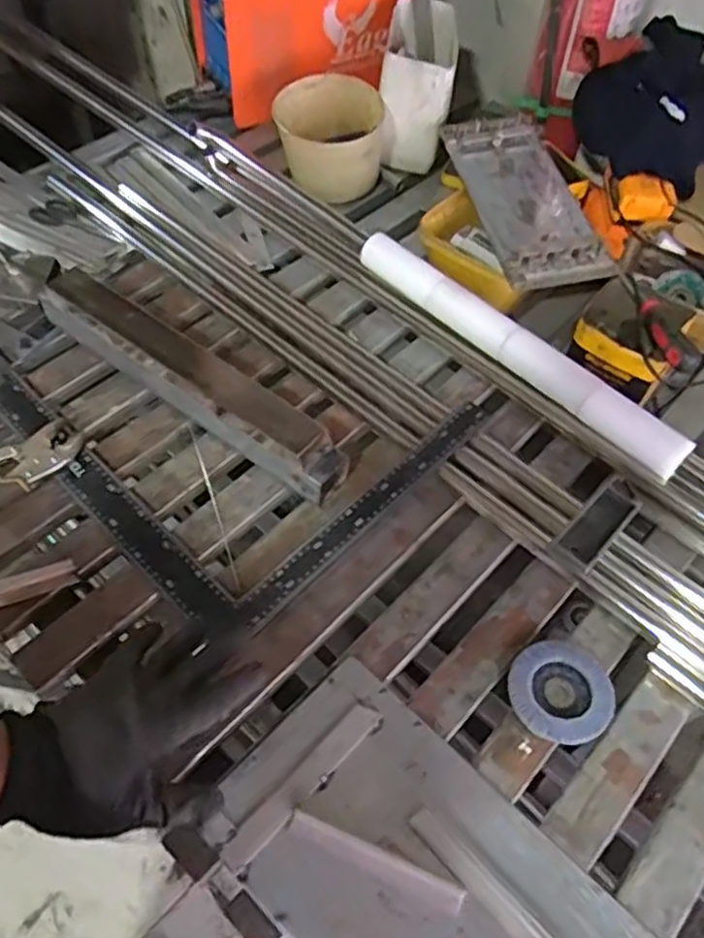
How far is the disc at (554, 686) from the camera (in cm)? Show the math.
Endpoints: (507, 693), (615, 693)
Real size: about 10.4 cm
Apparent size = 615 - 507 = 108 px
Focal length: about 710 px
Depth = focal length * real size / apparent size = 710 * 10.4 / 108 = 68.4 cm
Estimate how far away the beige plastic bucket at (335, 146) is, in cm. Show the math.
Endpoints: (330, 73), (330, 205)
Real size: about 20.5 cm
Apparent size = 205 - 73 = 132 px
Depth = focal length * real size / apparent size = 710 * 20.5 / 132 = 110.3 cm
